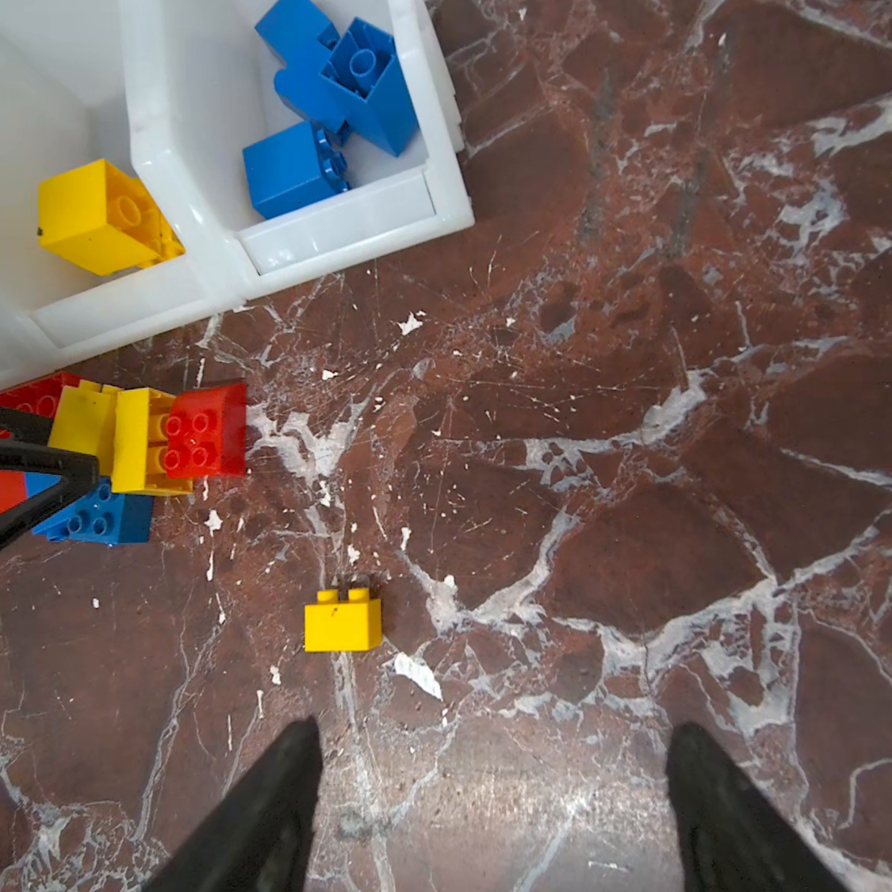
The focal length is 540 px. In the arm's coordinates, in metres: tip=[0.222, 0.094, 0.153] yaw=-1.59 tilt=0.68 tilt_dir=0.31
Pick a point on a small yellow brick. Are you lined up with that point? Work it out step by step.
Small yellow brick: at (342, 620)
Spot straight below the gripper: (569, 620)
Error right in the picture ≈ -0.101 m
Error up in the picture ≈ 0.000 m
Picture right, in the arm's axes = (cos(yaw), sin(yaw)) = (cos(-1.59), sin(-1.59)) = (-0.019, -1.000)
Picture up, in the arm's axes = (-sin(yaw), cos(yaw)) = (1.000, -0.019)
Move = error right · picture right + error up · picture up = -0.101 · (-0.019, -1.000) + 0.000 · (1.000, -0.019) = (0.002, 0.101) m
Goal = tip + move = (0.222, 0.094) + (0.002, 0.101) = (0.224, 0.195) m
Distance to move = √(0.002² + 0.101²) = 0.101 m
Lined up (within 0.02 m)? 0.101 ≥ 0.02, so no
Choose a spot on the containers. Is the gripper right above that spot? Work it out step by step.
Containers: at (338, 241)
Spot straight below the gripper: (569, 620)
Error right in the picture ≈ -0.097 m
Error up in the picture ≈ 0.160 m
Picture right, in the arm's axes = (cos(yaw), sin(yaw)) = (cos(-1.59), sin(-1.59)) = (-0.019, -1.000)
Picture up, in the arm's axes = (-sin(yaw), cos(yaw)) = (1.000, -0.019)
Move = error right · picture right + error up · picture up = -0.097 · (-0.019, -1.000) + 0.160 · (1.000, -0.019) = (0.162, 0.094) m
Goal = tip + move = (0.222, 0.094) + (0.162, 0.094) = (0.384, 0.188) m
Distance to move = √(0.162² + 0.094²) = 0.187 m
Lined up (within 0.02 m)? 0.187 ≥ 0.02, so no
